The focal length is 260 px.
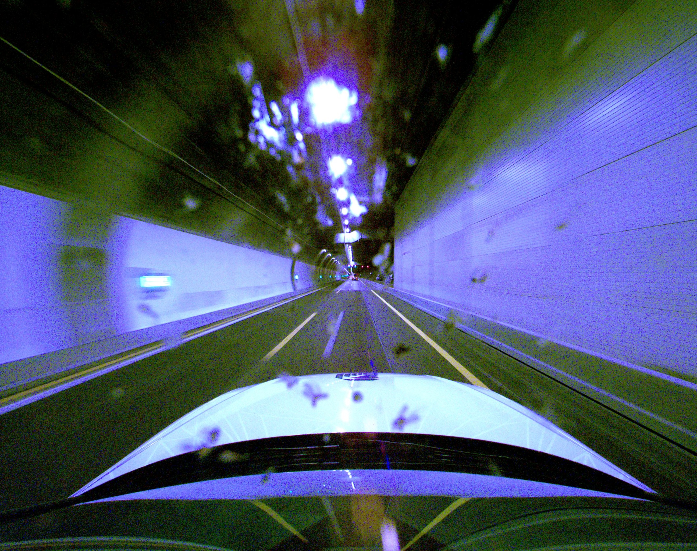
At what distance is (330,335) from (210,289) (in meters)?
7.02

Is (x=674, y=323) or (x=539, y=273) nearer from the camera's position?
(x=674, y=323)

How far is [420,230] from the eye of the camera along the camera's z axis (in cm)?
1489

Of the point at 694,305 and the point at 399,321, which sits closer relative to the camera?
the point at 694,305

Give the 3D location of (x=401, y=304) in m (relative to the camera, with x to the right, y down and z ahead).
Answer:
(2.44, 1.53, 13.29)

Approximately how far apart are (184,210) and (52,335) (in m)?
4.85

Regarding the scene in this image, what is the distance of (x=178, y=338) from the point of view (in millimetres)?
6721

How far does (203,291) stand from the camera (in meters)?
10.6

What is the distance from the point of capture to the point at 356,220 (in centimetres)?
3057

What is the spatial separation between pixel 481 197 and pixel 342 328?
553 cm

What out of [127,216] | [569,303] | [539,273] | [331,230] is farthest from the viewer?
[331,230]

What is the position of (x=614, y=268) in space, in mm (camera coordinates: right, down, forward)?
(3724, -82, 3718)

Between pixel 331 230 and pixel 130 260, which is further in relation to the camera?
pixel 331 230

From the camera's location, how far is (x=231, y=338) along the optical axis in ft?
21.8

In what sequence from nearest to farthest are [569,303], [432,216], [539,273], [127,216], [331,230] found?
[569,303]
[539,273]
[127,216]
[432,216]
[331,230]

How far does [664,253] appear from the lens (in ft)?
10.2

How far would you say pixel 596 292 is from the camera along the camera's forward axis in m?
3.98

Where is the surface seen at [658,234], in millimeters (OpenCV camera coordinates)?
(3703, -474, 3170)

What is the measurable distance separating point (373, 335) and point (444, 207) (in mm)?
6886

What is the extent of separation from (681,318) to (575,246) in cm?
172

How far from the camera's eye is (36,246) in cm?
504

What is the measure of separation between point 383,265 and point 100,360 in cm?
7086

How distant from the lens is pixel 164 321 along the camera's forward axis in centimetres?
803
